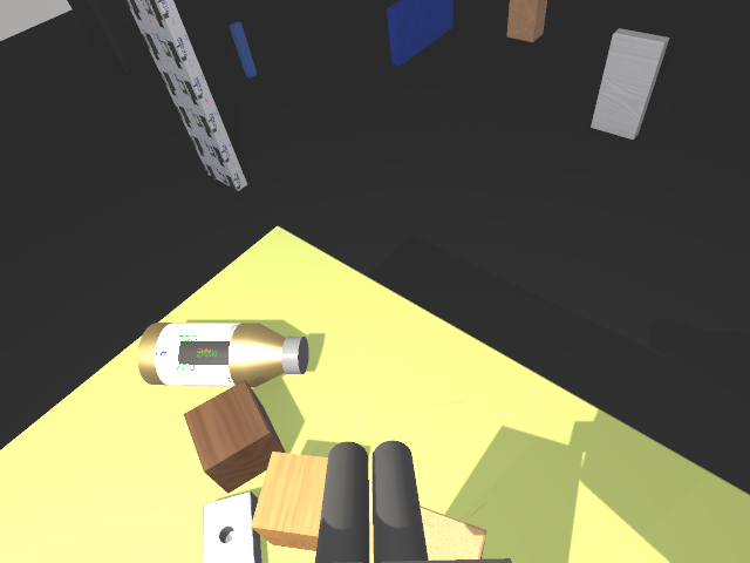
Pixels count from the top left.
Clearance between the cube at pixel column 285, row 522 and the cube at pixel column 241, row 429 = 1.3 centimeters
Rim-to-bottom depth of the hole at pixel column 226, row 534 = 1.2 centimeters
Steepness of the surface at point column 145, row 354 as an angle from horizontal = 34°
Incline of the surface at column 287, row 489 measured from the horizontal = 0°
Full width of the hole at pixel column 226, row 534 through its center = 1.0 centimeters
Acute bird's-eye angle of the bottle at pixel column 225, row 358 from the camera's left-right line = 5°
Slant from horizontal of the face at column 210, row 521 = 0°
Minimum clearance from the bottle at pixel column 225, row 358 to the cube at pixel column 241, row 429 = 1.0 centimeters
